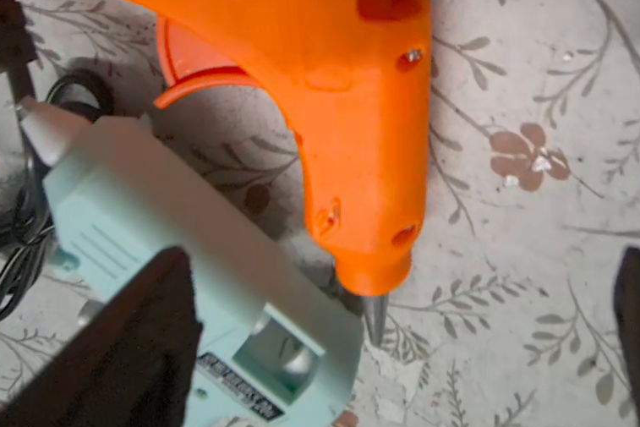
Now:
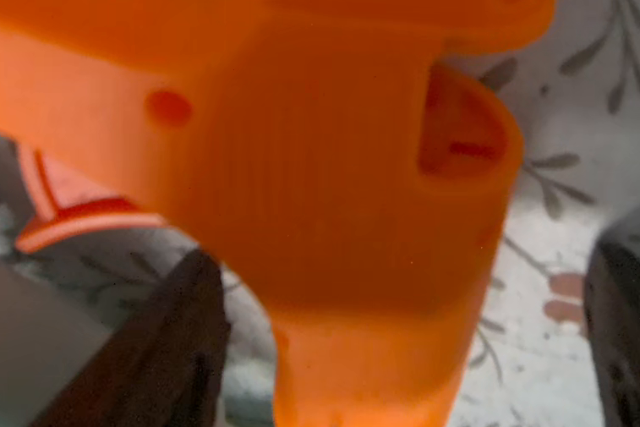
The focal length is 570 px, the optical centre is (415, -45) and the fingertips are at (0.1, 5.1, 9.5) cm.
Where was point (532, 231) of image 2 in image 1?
[470, 100]
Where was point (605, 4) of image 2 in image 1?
out of view
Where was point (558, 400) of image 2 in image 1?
[518, 249]
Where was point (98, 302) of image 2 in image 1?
[207, 177]
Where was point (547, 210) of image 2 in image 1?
[477, 83]
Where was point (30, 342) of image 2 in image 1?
[164, 172]
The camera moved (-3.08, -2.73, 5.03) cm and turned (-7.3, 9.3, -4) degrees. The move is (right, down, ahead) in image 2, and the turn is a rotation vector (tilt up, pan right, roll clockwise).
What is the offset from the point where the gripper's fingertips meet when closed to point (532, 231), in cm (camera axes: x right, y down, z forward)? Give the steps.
Same point in image 1: (470, 100)
Lens distortion: small
Without the rotation = (470, 100) rotated by (7.3, -9.3, 4) degrees = (370, 25)
Shift in y = 25 − 231 = -206 px
Pixels from centre = 25 − (-45) = 70 px
Depth = (focal length × move down − pixels from centre × move ahead) / shift = (570 × (-2.73) − 70 × 5.03) / (-206) = (-1556.1 − 352.1) / (-206) = -1908.2 / (-206) = 9.3 cm
Right of the camera ≈ 1.9 cm
Down from the camera ≈ 4.2 cm
Offset = (right, down, depth) − fingertips = (1.9, 4.2, 9.3) − (0.1, 5.1, 9.5) = (1.8, -0.9, -0.2) cm
Between the fingers? yes
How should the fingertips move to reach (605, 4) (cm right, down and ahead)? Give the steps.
Same point in image 1: out of view, so can't triangulate
Depth ≈ 7.7 cm
Right of the camera = (x − centre x) × depth / focal length = (605 − 415) × 7.7 / 570 = 2.6 cm
Down from the camera = (y − centre y) × depth / focal length = (4 − (-45)) × 7.7 / 570 = 0.7 cm
Offset = (right, down, depth) − fingertips = (2.6, 0.7, 7.7) − (0.1, 5.1, 9.5) = (2.5, -4.4, -1.8) cm
Between the fingers? no
